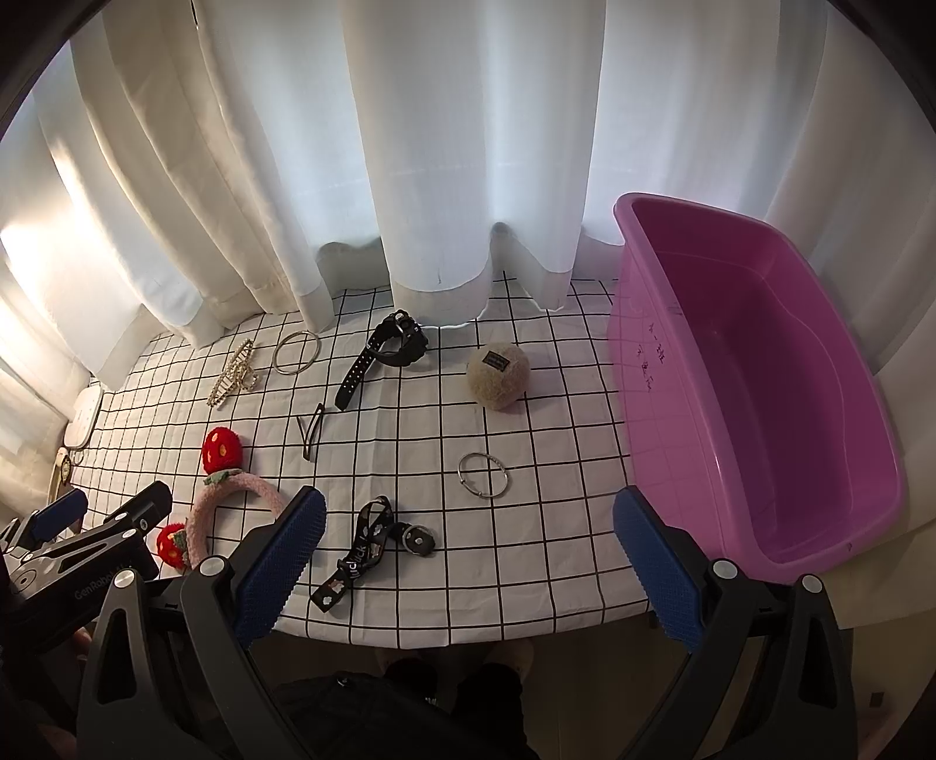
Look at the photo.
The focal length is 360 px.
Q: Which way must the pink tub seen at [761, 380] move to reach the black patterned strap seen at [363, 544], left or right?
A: Left.
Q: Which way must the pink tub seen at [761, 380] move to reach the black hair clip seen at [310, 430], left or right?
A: Left.
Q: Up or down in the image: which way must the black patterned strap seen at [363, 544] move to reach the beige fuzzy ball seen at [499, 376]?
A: Up.
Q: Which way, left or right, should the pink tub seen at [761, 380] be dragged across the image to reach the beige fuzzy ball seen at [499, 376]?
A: Left.
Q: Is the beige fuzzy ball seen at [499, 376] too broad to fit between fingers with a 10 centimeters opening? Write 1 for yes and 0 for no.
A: 0
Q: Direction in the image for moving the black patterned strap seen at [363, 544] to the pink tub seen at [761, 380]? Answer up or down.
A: Up.
